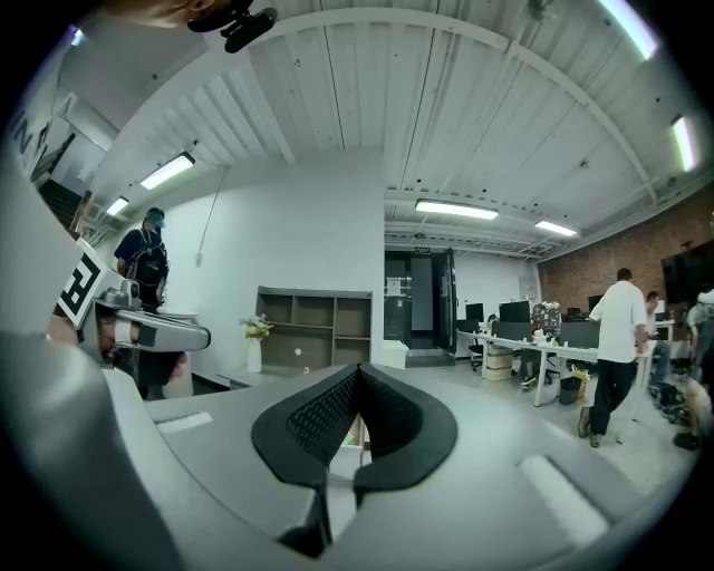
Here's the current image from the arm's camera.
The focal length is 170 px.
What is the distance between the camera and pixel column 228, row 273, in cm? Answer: about 134.3 centimetres
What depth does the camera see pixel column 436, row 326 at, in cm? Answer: about 377.4 centimetres
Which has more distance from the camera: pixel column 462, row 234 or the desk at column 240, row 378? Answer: pixel column 462, row 234
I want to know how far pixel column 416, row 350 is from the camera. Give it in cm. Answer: about 361.8 centimetres
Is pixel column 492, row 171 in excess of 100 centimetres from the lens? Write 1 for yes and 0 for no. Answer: 1
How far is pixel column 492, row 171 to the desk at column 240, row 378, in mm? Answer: about 3198 millimetres
